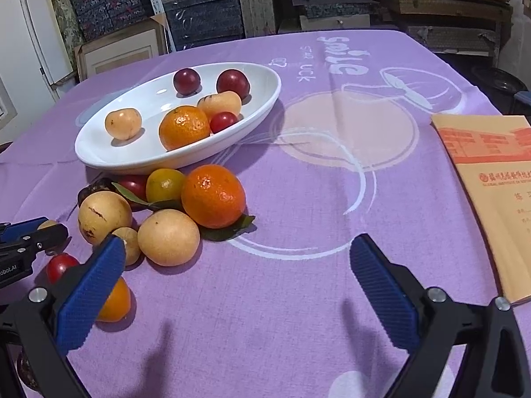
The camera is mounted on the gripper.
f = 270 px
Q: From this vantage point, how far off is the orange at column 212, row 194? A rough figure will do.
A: 181 millimeters from the camera.
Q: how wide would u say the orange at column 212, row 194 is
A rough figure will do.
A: About 46 millimeters across.
